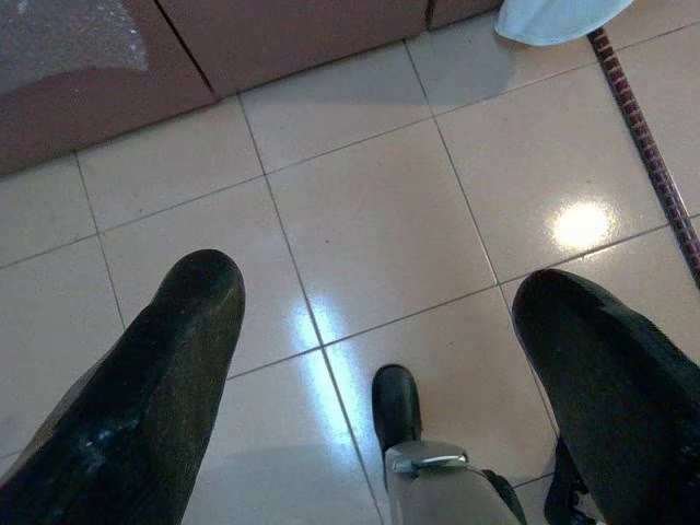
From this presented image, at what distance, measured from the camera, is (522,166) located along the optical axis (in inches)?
27.40

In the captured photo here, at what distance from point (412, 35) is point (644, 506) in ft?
2.54

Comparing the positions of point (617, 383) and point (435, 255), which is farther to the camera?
point (435, 255)

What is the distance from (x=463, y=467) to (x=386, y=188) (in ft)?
1.47

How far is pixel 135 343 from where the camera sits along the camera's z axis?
67mm

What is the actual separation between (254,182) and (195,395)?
67.6cm

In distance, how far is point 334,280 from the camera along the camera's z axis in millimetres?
695

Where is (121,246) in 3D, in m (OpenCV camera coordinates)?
(-0.379, -0.027, 0.722)

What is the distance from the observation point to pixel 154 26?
0.51 meters

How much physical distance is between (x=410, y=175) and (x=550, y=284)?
0.63 m

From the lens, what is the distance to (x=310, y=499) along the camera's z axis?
0.66 meters

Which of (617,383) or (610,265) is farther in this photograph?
(610,265)

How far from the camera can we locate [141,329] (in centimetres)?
7.0

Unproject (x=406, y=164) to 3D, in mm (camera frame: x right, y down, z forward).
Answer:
(86, -158, 706)

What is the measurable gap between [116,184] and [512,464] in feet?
2.51

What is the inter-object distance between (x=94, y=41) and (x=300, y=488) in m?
0.66

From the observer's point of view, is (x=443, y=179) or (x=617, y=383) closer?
(x=617, y=383)

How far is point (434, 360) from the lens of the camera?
0.67m

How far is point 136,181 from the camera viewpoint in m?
0.73

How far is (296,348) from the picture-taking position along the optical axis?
2.254 ft

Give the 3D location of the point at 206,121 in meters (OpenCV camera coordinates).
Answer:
(-0.243, -0.235, 0.729)
